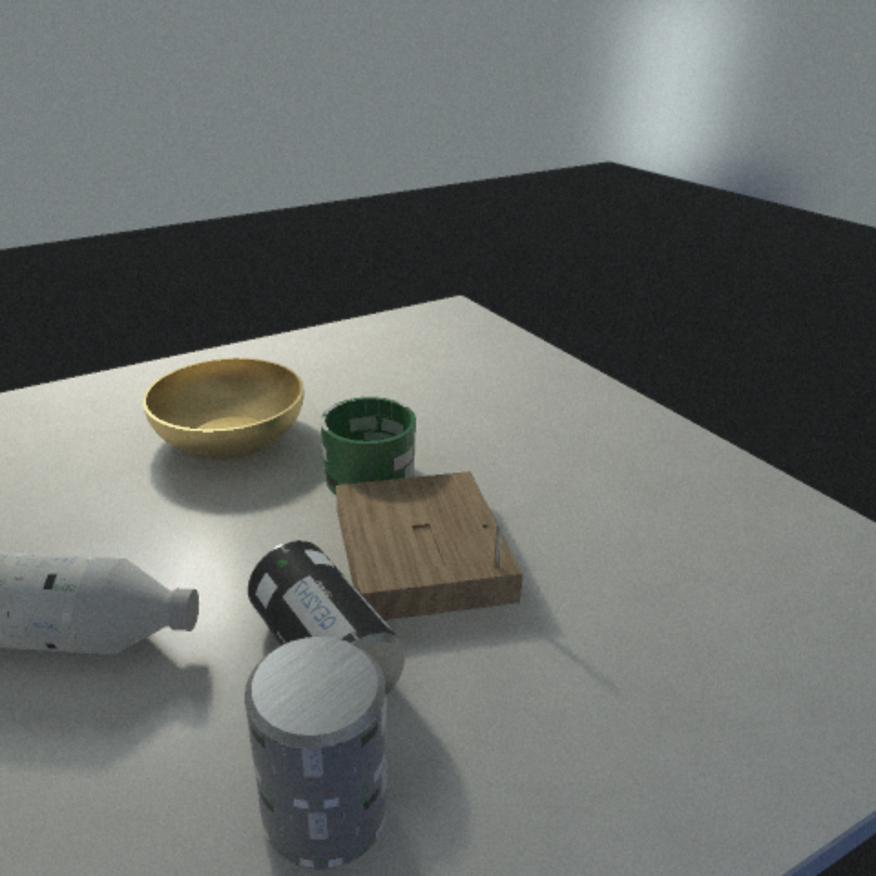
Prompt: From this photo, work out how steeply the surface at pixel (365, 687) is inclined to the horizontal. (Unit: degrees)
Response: Approximately 0 deg.

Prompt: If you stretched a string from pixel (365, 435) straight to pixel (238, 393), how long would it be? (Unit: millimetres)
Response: Approximately 179 mm.

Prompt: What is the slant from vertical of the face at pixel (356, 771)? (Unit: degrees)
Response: Approximately 0 deg.

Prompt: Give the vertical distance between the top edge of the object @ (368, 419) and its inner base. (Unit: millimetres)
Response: Approximately 63 mm.

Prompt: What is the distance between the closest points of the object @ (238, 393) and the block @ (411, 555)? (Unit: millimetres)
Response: Approximately 99 mm.

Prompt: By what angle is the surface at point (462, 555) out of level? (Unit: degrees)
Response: Approximately 0 deg.

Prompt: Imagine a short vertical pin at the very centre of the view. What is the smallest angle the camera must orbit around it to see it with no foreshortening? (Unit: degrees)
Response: Approximately 31 deg.

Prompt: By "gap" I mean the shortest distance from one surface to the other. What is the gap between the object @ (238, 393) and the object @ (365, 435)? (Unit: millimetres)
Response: Approximately 42 mm.

